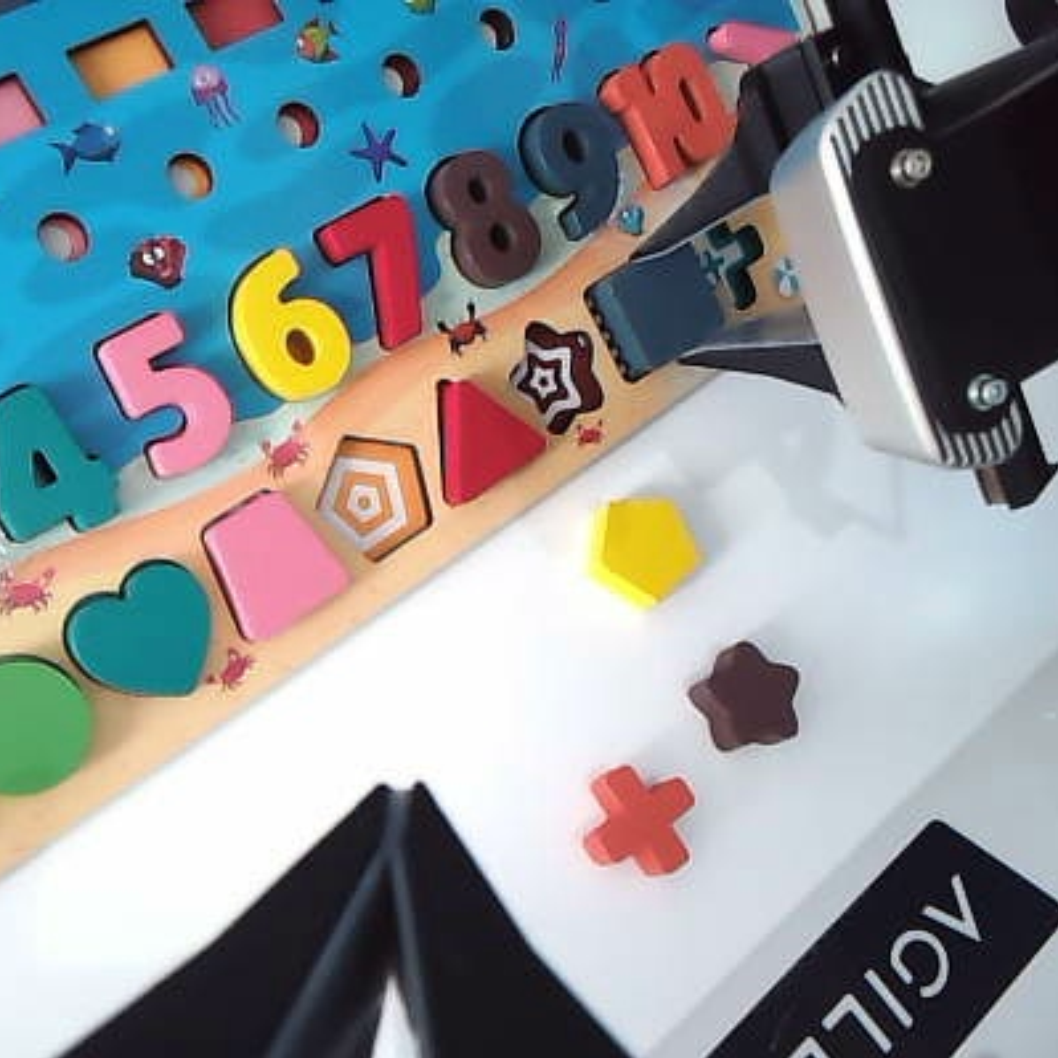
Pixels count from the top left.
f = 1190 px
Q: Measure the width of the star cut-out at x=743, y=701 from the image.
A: 32 millimetres.
